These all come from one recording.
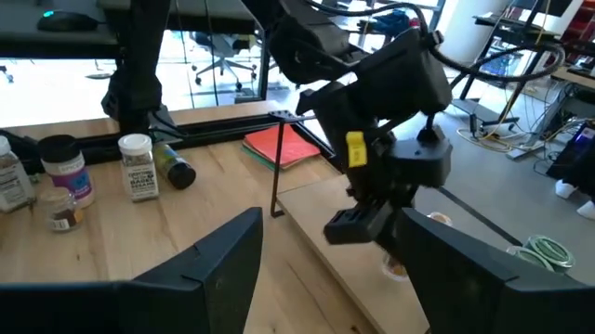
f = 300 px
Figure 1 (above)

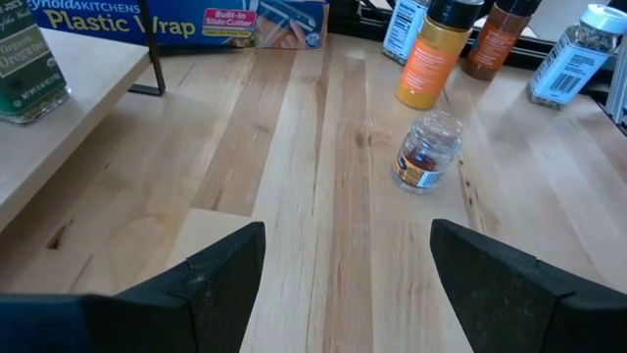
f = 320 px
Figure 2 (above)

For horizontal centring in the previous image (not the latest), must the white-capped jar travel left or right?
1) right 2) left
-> 1) right
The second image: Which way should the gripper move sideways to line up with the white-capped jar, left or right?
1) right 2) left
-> 1) right
